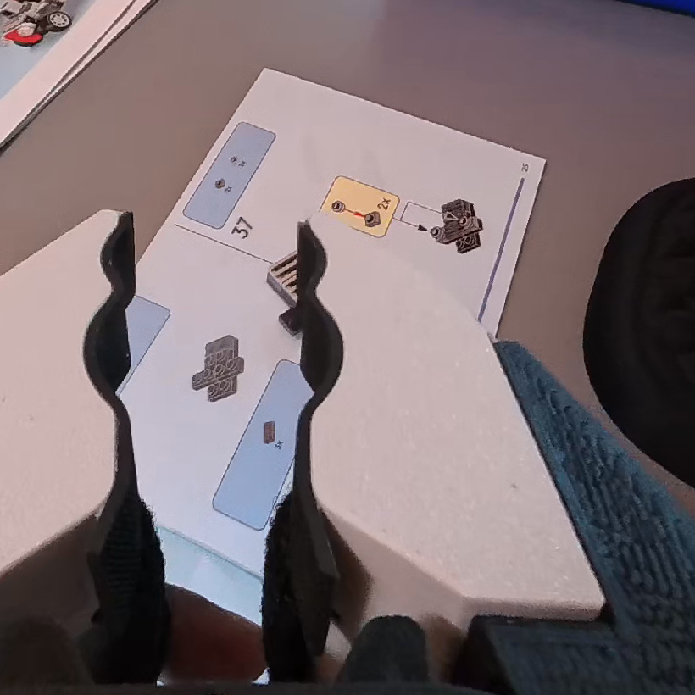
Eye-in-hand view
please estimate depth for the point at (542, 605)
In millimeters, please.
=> 70 mm
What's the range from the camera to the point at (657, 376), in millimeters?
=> 235 mm
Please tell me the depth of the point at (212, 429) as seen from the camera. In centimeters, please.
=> 21.6 cm
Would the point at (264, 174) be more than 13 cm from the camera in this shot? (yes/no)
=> yes
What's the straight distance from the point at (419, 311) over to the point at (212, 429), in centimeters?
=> 12.9 cm
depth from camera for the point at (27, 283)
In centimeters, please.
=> 9.8 cm
